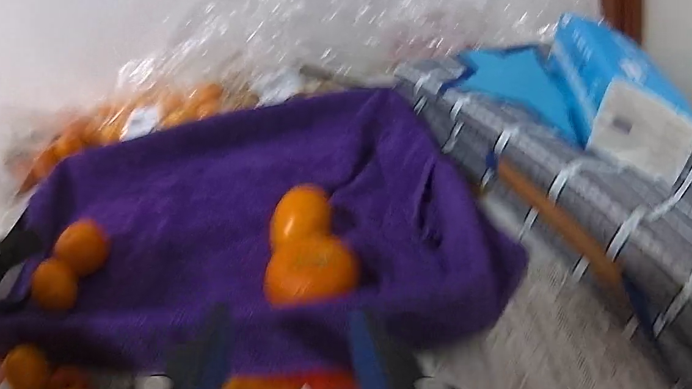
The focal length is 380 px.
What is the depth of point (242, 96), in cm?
35.2
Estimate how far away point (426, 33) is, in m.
0.341
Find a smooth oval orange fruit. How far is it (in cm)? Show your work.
Pixel: (316, 267)
Edge pixels: (265, 275), (357, 263)
Size in the image = √((357 − 265)² + (275 − 263)²) = 93 px
True size ≈ 4.3 cm
Distance from the camera = focal length × true size ÷ size in the image = 380 × 4.3 ÷ 93 = 17.6 cm
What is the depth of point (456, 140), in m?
0.227
